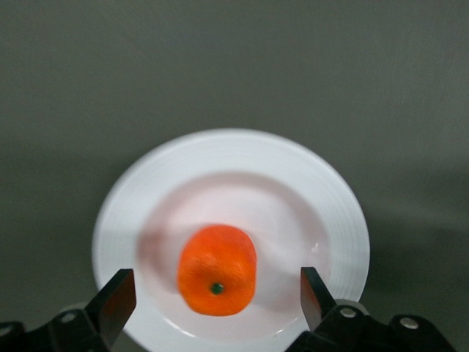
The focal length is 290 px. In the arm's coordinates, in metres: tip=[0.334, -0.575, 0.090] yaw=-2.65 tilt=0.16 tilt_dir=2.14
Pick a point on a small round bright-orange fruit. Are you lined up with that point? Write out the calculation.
Small round bright-orange fruit: pixel (217, 270)
Going straight down, the gripper lands at: (221, 246)
Gap right in the picture: about -0.002 m
Gap up in the picture: about -0.010 m
Picture right, in the arm's axes = (cos(yaw), sin(yaw)) = (cos(-2.65), sin(-2.65)) = (-0.882, -0.472)
Picture up, in the arm's axes = (-sin(yaw), cos(yaw)) = (0.472, -0.882)
Move = gap right * picture right + gap up * picture up = -0.002 * (-0.882, -0.472) + (-0.010) * (0.472, -0.882) = (-0.003, 0.010) m
Target = tip + move = (0.334, -0.575) + (-0.003, 0.010) = (0.331, -0.565) m
Distance to move = sqrt((-0.003)^2 + 0.010^2) = 0.010 m
Lined up (within 0.02 m)? 0.010 < 0.02, so yes
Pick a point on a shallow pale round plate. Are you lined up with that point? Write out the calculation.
Shallow pale round plate: pixel (333, 213)
Going straight down, the gripper lands at: (221, 246)
Gap right in the picture: about 0.092 m
Gap up in the picture: about 0.014 m
Picture right, in the arm's axes = (cos(yaw), sin(yaw)) = (cos(-2.65), sin(-2.65)) = (-0.882, -0.472)
Picture up, in the arm's axes = (-sin(yaw), cos(yaw)) = (0.472, -0.882)
Move = gap right * picture right + gap up * picture up = 0.092 * (-0.882, -0.472) + 0.014 * (0.472, -0.882) = (-0.075, -0.056) m
Target = tip + move = (0.334, -0.575) + (-0.075, -0.056) = (0.259, -0.631) m
Distance to move = sqrt((-0.075)^2 + (-0.056)^2) = 0.094 m
Lined up (within 0.02 m)? 0.094 >= 0.02, so no
